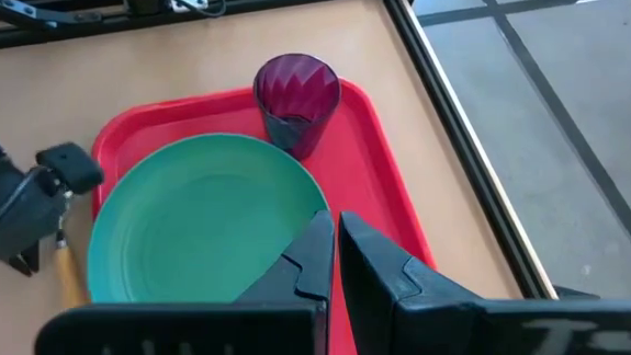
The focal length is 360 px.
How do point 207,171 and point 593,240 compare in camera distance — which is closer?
point 207,171

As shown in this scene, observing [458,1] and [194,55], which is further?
[458,1]

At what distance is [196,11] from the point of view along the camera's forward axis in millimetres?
504

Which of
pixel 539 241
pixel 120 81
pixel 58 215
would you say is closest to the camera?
pixel 58 215

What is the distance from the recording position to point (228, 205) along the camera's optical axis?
16.11 inches

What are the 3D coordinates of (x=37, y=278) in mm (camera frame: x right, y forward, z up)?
(-296, 374, -108)

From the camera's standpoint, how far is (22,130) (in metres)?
0.43

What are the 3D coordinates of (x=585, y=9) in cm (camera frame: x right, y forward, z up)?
(145.9, 192.4, 91.0)

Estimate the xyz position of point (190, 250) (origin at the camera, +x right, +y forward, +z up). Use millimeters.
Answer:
(-135, 385, -79)

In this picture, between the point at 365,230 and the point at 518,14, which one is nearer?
the point at 365,230

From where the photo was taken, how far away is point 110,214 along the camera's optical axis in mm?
368

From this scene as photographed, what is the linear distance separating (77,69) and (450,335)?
1.876 ft

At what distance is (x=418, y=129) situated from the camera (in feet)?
1.62

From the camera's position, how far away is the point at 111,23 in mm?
490

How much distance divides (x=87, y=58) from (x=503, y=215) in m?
0.59

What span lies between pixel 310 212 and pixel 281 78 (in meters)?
0.15

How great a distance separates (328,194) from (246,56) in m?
0.24

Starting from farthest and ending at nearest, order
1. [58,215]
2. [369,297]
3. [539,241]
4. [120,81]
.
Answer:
1. [539,241]
2. [120,81]
3. [58,215]
4. [369,297]

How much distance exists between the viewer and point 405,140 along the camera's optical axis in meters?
0.48

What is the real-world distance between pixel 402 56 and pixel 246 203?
32.5cm

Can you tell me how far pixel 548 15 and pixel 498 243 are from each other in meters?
1.98

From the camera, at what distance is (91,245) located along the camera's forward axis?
0.35 meters

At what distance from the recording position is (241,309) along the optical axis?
0.03 metres
